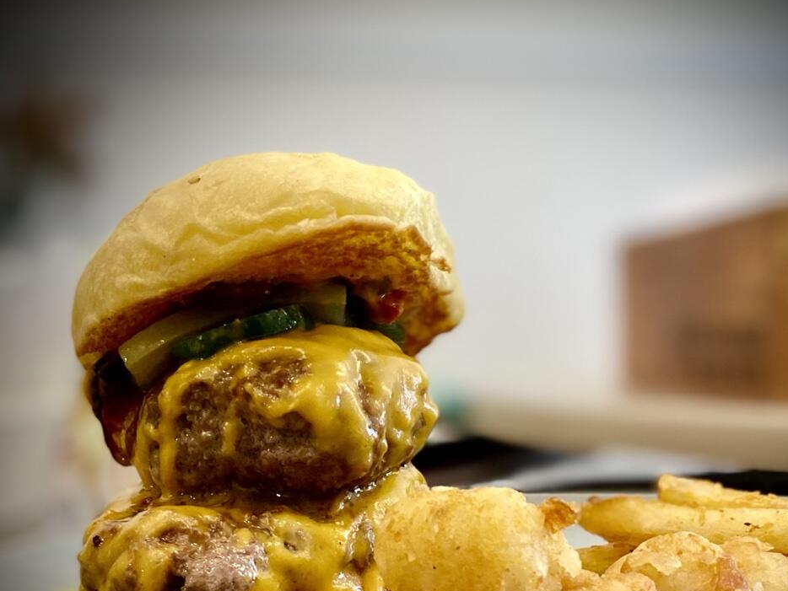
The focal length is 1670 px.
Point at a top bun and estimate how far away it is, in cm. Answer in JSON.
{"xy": [268, 242], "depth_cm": 42.9}
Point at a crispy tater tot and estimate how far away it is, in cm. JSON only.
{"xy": [474, 550], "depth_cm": 37.5}
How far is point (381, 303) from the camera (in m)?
0.477
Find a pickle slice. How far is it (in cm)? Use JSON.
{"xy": [241, 332], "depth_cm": 44.9}
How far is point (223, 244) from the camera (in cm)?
43.1
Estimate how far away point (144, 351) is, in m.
0.456
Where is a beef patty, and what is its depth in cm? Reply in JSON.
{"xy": [287, 416], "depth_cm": 43.3}
